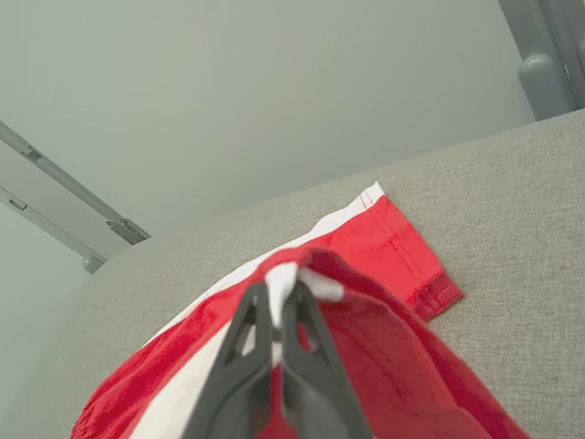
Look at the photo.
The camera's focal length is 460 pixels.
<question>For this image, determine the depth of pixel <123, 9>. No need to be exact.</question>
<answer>~0.65 meters.</answer>
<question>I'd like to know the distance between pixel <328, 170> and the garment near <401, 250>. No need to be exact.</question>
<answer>~0.51 meters.</answer>
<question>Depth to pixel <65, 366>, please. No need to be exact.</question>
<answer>~0.51 meters.</answer>
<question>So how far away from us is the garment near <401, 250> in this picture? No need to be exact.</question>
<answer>~0.28 meters.</answer>
